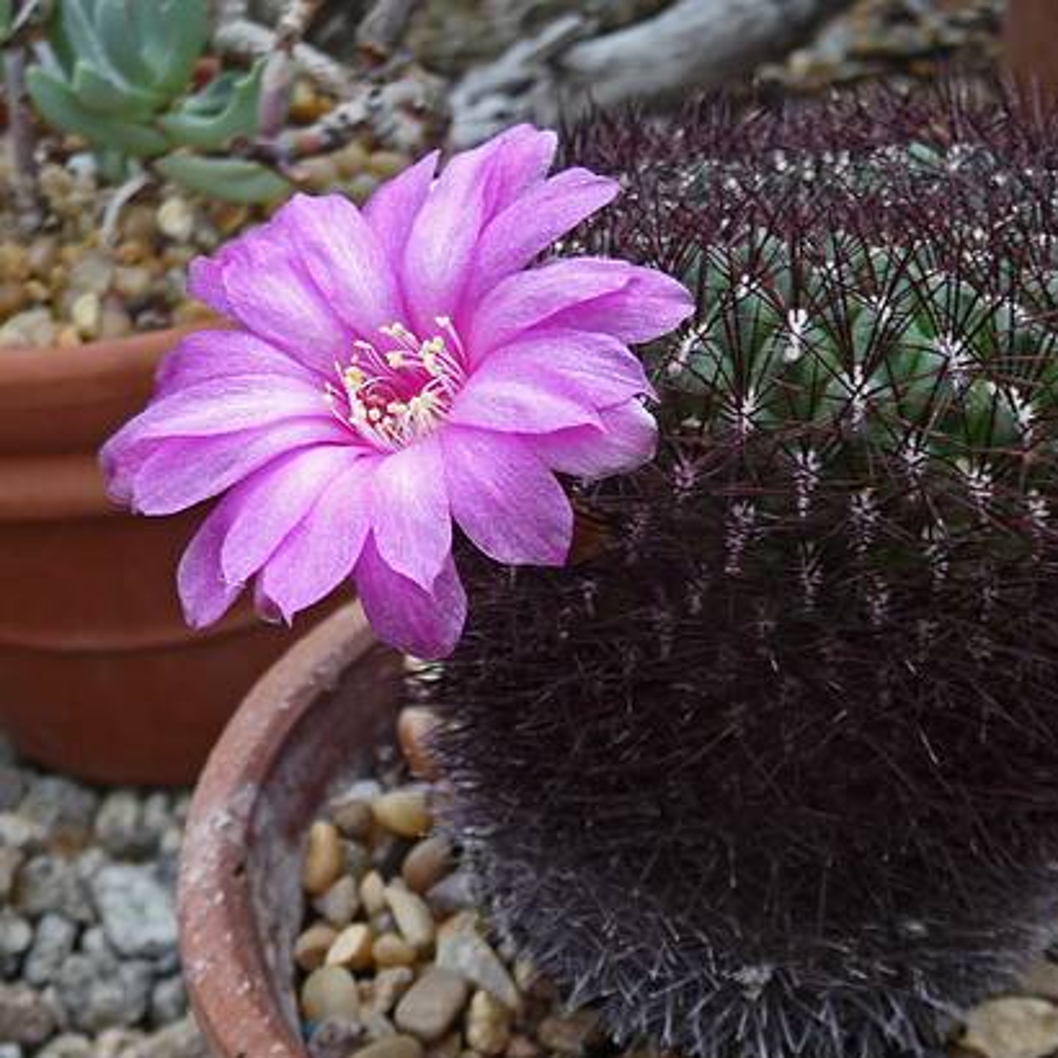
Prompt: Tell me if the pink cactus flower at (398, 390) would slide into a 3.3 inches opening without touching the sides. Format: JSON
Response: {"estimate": true}

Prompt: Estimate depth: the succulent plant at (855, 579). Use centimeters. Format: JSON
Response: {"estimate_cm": 35.5}

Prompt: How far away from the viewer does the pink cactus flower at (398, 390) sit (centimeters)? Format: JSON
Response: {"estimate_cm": 35.1}

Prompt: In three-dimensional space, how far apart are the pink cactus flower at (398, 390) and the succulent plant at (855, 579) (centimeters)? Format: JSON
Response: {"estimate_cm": 5.7}

